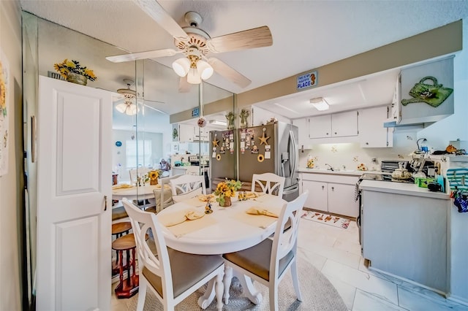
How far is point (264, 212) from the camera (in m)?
1.433
